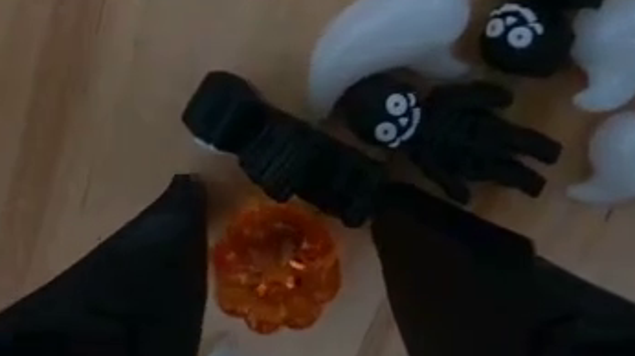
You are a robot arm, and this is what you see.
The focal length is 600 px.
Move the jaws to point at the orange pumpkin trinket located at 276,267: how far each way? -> The alignment correction needed for the orange pumpkin trinket located at 276,267 in the gripper frame is 6 mm to the left and 2 mm down.
